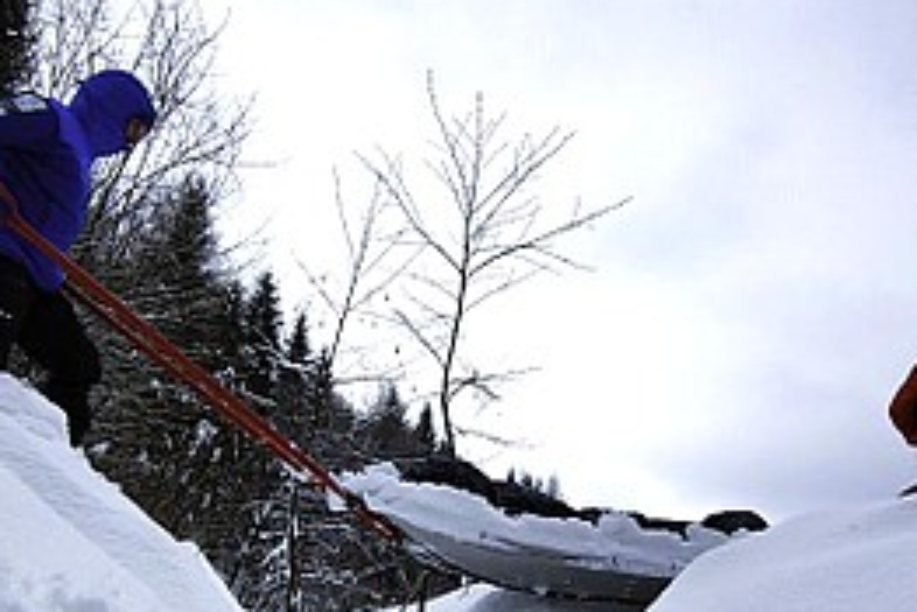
Report the point-to-point distance between the dark trousers at (26, 326) and the person in blue jacket at (47, 204). (Unit: centimetres) Roughly is fine. Don't use digits.
Answer:
Fifty centimetres.
